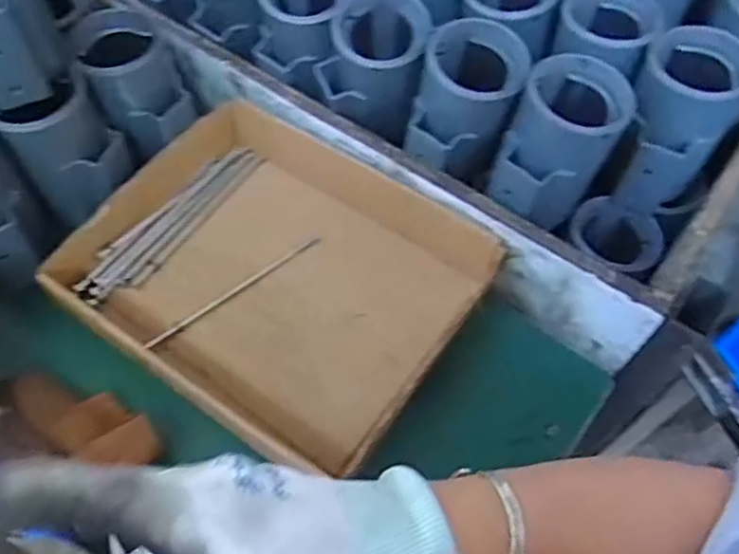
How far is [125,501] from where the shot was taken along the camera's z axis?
0.731 feet

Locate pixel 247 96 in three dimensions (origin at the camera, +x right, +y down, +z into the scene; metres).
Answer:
(-0.117, -0.172, 0.624)

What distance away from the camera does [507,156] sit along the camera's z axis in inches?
20.82

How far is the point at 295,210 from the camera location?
0.60 metres

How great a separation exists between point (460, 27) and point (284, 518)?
0.43 metres

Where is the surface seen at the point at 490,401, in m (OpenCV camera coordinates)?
(0.096, 0.099, 0.525)

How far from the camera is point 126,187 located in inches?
22.49

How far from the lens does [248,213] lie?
0.59 m

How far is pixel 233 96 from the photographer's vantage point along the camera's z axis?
639mm

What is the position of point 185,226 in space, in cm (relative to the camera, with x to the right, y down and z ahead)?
(-16.6, -4.6, 59.1)

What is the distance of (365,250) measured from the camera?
1.942 feet

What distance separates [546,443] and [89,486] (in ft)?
1.25

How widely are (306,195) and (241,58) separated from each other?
0.14 metres

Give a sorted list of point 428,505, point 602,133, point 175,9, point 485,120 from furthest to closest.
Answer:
point 175,9 → point 485,120 → point 602,133 → point 428,505

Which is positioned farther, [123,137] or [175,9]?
[175,9]

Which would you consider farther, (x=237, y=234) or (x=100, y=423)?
(x=237, y=234)

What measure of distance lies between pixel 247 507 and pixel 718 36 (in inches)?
20.06

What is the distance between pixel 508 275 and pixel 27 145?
41.6 centimetres

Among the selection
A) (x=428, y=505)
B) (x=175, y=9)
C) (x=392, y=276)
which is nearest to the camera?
(x=428, y=505)

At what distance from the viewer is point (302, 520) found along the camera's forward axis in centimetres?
23.8

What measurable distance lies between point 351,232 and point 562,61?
225mm

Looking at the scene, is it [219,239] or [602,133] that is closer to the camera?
[602,133]

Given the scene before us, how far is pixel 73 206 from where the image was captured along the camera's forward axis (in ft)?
1.89
